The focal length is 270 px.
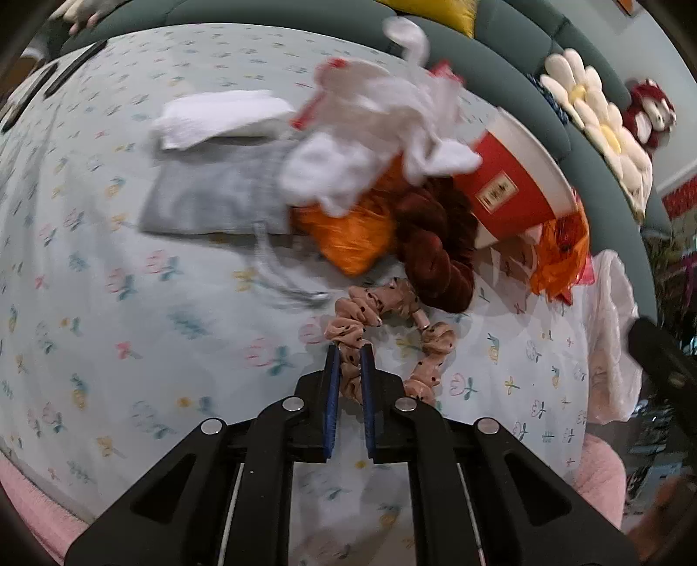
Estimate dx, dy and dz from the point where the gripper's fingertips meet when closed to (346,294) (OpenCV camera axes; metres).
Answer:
(-0.002, -0.028, 0.020)

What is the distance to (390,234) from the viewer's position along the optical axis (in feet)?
0.492

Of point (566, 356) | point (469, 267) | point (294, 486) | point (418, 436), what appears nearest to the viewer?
point (418, 436)

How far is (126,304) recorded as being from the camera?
0.360 ft

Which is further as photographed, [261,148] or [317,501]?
[261,148]

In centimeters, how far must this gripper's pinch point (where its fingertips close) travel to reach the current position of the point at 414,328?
4.8

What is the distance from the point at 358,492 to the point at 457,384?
90 millimetres

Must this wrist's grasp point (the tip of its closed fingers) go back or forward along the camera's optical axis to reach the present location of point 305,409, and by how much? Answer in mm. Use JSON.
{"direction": "back", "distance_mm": 57}

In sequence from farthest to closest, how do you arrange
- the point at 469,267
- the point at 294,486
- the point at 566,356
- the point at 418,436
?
the point at 566,356, the point at 469,267, the point at 294,486, the point at 418,436

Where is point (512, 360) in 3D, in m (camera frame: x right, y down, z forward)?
(0.125, 0.059, 0.173)

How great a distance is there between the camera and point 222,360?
120 millimetres

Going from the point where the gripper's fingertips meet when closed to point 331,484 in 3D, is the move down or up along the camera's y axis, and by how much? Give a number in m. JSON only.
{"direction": "down", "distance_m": 0.074}

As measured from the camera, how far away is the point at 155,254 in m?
0.124

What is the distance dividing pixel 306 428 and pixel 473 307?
147 millimetres

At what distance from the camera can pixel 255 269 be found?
140mm

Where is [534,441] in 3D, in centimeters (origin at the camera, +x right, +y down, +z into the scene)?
(15.8, 13.6, 15.8)

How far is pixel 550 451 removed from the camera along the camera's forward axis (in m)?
0.161

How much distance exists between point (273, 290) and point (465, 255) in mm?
111

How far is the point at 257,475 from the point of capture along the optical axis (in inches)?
1.80

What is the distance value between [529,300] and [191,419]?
0.261m

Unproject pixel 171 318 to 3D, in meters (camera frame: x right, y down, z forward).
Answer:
(-0.093, 0.019, 0.117)

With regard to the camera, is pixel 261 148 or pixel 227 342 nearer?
pixel 227 342

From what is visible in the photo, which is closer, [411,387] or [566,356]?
[411,387]

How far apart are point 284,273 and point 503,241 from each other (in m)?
0.186

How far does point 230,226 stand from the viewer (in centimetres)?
13.1

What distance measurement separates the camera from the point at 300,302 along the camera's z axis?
0.464 feet
